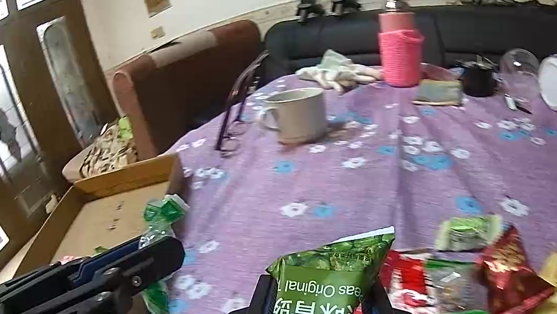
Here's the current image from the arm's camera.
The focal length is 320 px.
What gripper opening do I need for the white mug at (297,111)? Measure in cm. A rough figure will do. The white mug at (297,111): about 9 centimetres.
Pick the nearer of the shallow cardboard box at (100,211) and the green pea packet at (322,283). The green pea packet is in front.
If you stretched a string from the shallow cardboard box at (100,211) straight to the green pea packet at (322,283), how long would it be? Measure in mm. Looks like 426 millimetres.
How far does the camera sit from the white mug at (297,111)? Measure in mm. I'd say 402 millimetres.
